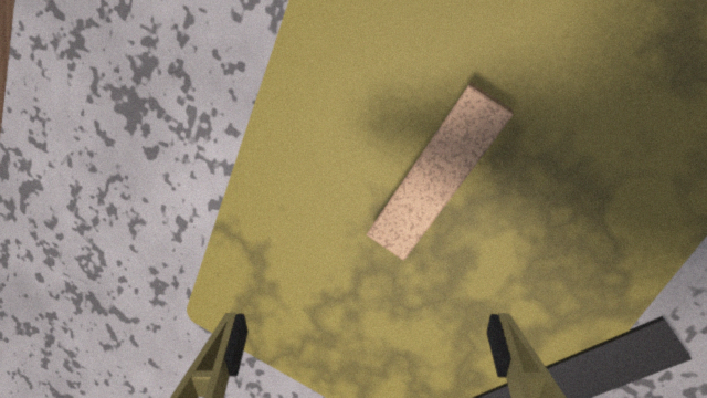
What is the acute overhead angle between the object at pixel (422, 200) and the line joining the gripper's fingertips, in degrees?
Around 58 degrees
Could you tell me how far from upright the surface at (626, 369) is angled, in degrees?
Around 90 degrees
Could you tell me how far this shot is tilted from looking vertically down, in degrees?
Around 24 degrees
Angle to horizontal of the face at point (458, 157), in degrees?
Around 0 degrees
